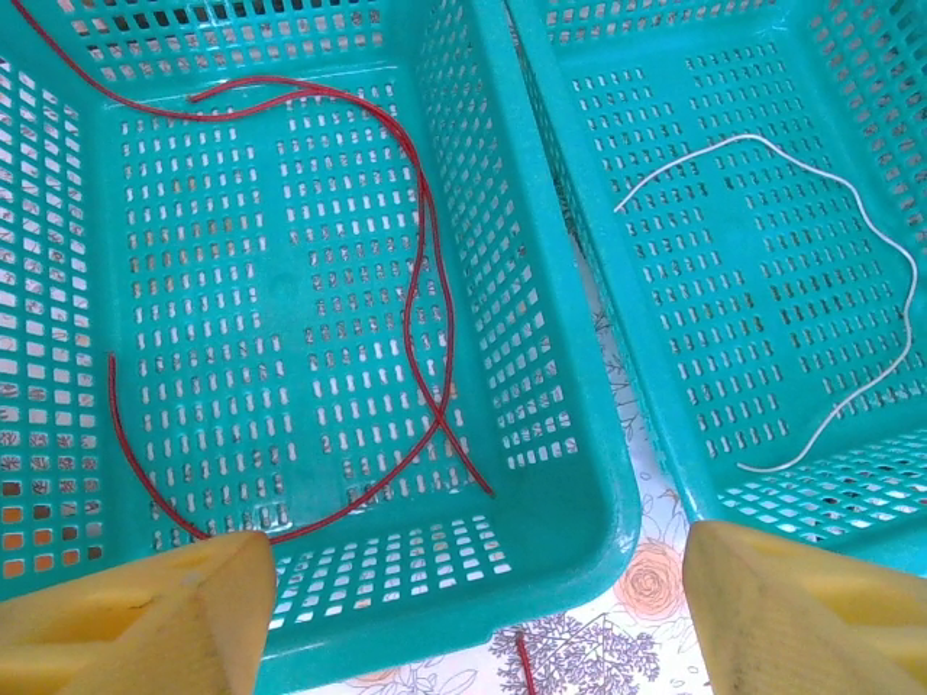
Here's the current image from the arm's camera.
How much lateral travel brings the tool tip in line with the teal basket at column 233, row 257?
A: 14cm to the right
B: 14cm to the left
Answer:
B: 14cm to the left
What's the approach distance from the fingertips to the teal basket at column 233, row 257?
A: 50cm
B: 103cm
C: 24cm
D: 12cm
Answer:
C: 24cm
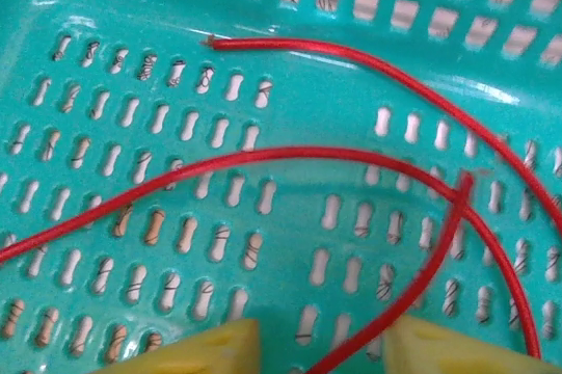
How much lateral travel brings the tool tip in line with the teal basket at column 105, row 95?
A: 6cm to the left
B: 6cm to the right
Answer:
A: 6cm to the left
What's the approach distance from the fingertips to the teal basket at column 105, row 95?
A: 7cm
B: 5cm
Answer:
B: 5cm
